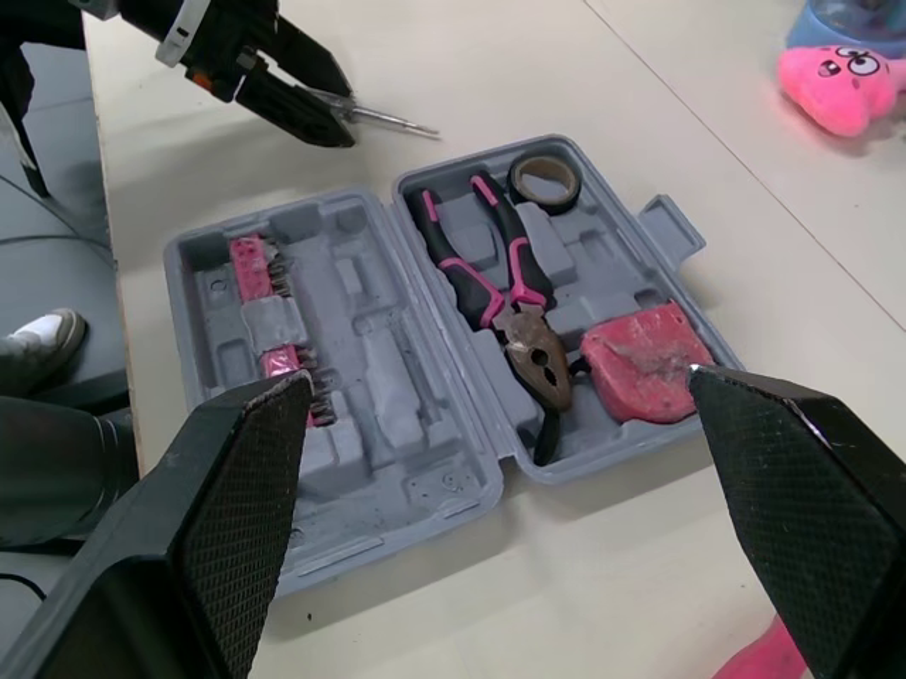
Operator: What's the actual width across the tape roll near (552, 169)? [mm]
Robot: approx. 43 mm
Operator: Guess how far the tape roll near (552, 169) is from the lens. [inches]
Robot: approx. 13.6 in
